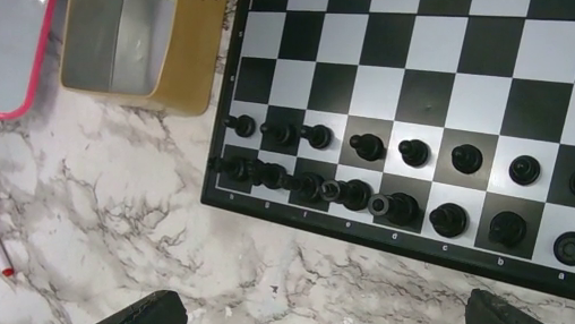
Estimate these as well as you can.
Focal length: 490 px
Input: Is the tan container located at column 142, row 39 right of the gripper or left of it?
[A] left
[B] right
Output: [A]
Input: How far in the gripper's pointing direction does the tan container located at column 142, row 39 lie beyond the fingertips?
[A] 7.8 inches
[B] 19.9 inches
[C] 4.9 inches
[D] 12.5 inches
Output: [D]
